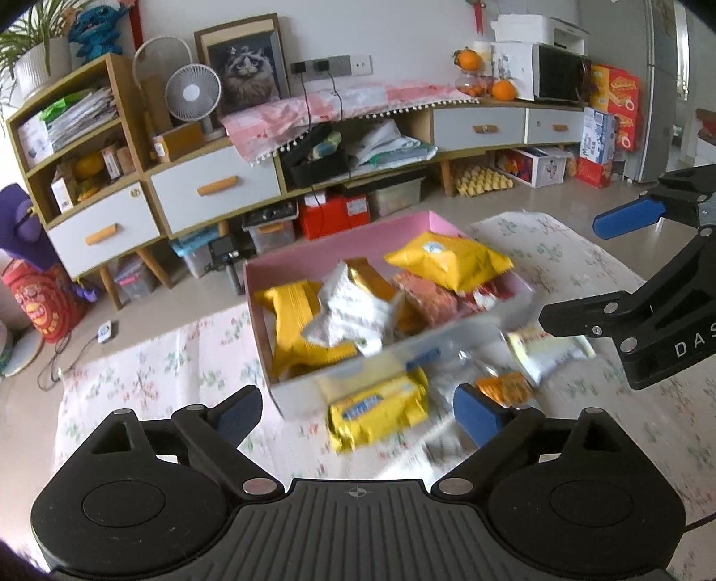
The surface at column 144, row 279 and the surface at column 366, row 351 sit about 102.4cm from each other.
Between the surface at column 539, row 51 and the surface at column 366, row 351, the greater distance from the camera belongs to the surface at column 539, row 51.
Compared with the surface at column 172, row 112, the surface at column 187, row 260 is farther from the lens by 22.4cm.
